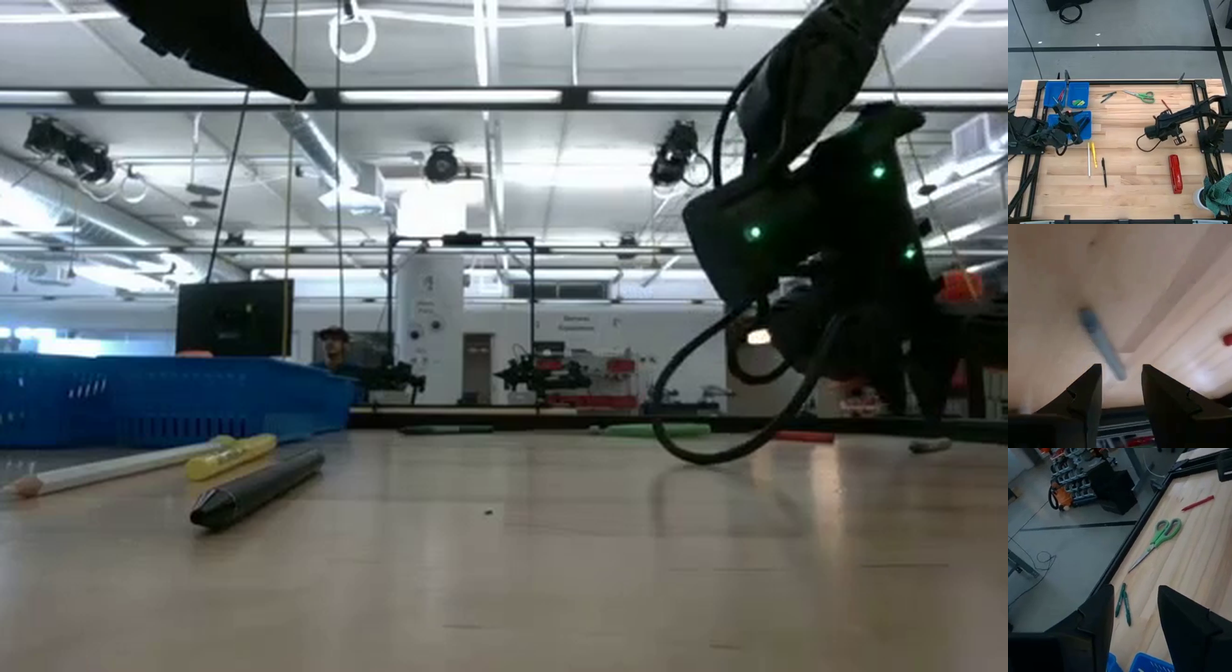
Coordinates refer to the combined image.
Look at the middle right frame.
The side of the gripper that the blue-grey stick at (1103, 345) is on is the left.
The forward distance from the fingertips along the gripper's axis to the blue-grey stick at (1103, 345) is 0.02 meters.
